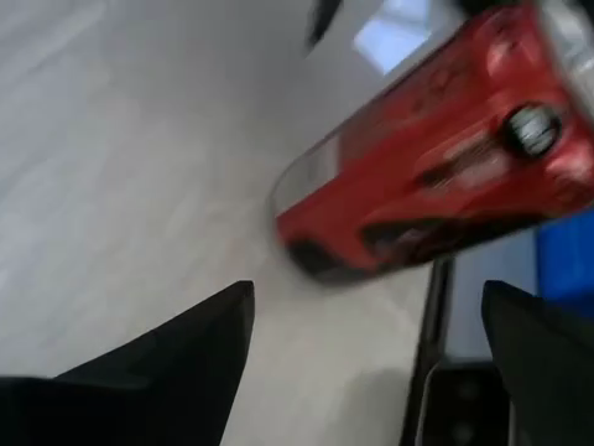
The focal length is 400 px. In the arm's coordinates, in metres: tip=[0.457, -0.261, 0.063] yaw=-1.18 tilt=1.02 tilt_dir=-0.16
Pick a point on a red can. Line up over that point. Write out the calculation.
Red can: at (495, 141)
Spot straight below the gripper: (246, 334)
Offset right in the image ≈ 0.008 m
Offset up in the image ≈ 0.032 m
Image right, in the arm's axes = (cos(yaw), sin(yaw)) = (cos(-1.18), sin(-1.18)) = (0.381, -0.925)
Image up, in the arm's axes = (-sin(yaw), cos(yaw)) = (0.925, 0.381)
Move = offset right · image right + offset up · image up = 0.008 · (0.381, -0.925) + 0.032 · (0.925, 0.381) = (0.033, 0.005) m
New position = tip + move = (0.457, -0.261) + (0.033, 0.005) = (0.490, -0.256) m
Distance to move = √(0.033² + 0.005²) = 0.033 m
Lined up before the move (within 0.02 m)? 0.033 ≥ 0.02, so no
